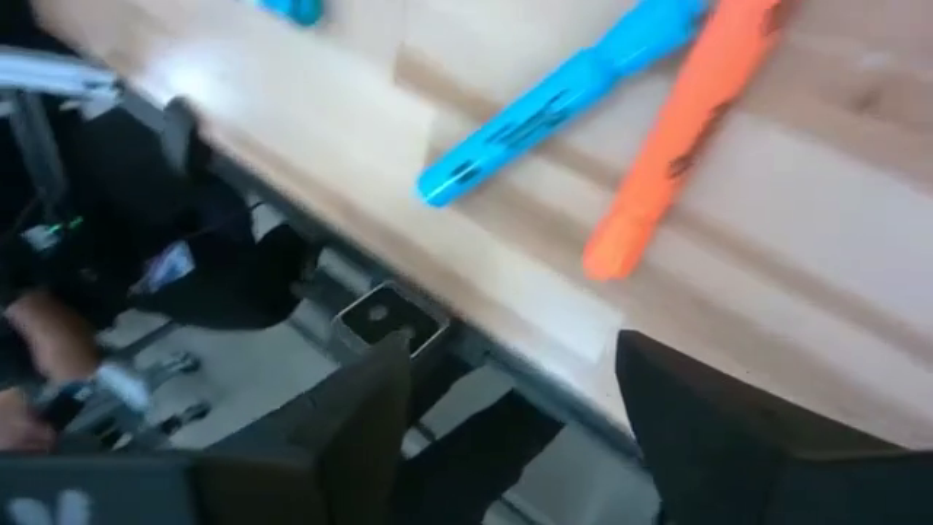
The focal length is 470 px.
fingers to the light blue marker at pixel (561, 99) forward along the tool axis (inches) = 2.6
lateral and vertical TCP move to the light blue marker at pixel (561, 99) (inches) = 0.8 to the right, 2.1 up
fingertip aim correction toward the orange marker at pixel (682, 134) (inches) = 2.1 to the right, 1.7 up
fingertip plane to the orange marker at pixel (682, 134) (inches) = 1.9
